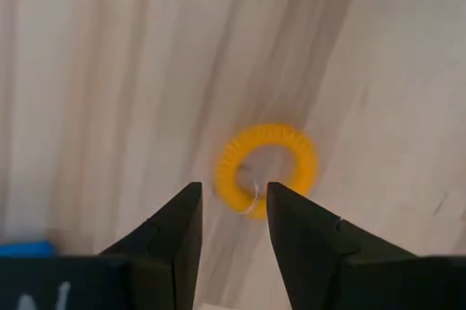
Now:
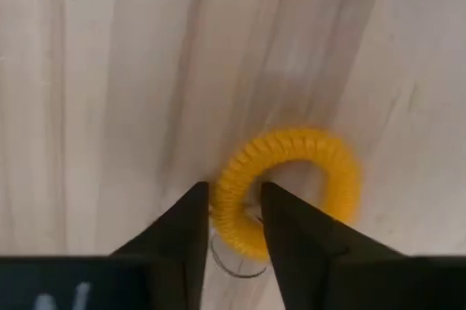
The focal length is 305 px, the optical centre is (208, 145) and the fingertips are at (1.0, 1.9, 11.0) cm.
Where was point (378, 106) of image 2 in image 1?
[339, 105]
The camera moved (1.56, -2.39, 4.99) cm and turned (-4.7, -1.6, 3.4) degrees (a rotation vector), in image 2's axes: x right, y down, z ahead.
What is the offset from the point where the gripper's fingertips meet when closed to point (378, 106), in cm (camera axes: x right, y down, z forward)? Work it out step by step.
Match in image 1: (339, 105)
Lens distortion: small
With the camera's turn undone = (339, 105) rotated by (4.7, 1.6, -3.4) degrees = (348, 70)
Disparity in y = 70 - 106 = -36 px
Pixels from centre = 70 - 145 = -75 px
Depth = (focal length * move down - pixels from centre * move ahead) / disparity = (305 * (-2.39) - (-75) * 4.99) / (-36) = (-728.95 - (-374.25)) / (-36) = -354.7 / (-36) = 9.9 cm
Right of the camera = (x - centre x) * depth / focal length = (378 - 208) * 9.9 / 305 = 5.5 cm
Down from the camera = (y - centre y) * depth / focal length = (106 - 145) * 9.9 / 305 = -1.3 cm
From the fingertips = (right, down, depth) - fingertips = (5.5, -1.3, 9.9) - (1.0, 1.9, 11.0) = (4.5, -3.2, -1.1) cm
Between the fingers? no
